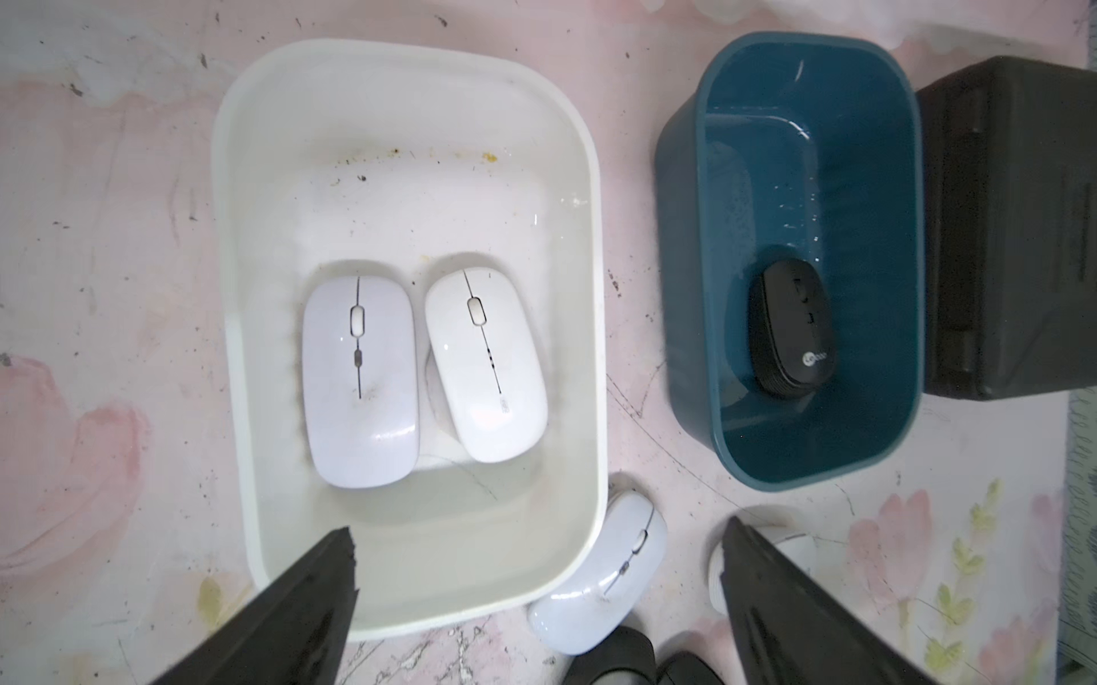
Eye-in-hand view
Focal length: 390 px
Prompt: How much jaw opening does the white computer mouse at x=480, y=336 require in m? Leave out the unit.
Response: 0.055

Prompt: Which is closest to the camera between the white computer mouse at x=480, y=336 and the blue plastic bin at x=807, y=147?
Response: white computer mouse

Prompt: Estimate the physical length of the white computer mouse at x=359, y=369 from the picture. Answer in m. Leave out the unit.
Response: 0.110

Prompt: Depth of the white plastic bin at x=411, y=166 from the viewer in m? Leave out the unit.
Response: 0.225

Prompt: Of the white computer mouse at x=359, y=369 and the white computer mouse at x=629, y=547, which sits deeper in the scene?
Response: white computer mouse at x=629, y=547

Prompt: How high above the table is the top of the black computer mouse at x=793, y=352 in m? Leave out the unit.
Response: 0.034

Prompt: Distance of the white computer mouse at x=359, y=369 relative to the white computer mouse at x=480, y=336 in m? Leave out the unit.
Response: 0.065

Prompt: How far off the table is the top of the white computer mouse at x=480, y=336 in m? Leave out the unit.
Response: 0.032

